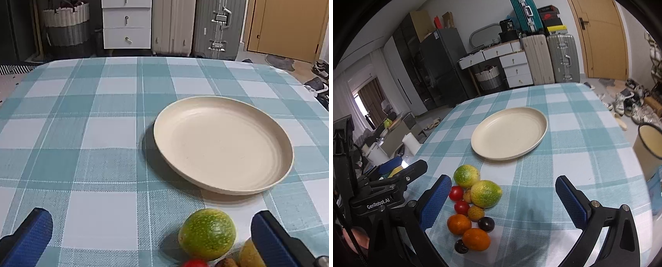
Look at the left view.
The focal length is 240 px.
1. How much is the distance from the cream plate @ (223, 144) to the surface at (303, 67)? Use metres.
About 2.434 m
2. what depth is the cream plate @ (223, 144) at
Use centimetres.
About 37.6 cm
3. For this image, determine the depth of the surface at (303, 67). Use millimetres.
About 2211 mm
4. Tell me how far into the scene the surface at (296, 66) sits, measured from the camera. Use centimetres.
About 222.0 cm
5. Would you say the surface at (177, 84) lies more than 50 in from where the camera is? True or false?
False
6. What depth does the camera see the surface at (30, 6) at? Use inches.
About 63.8 in
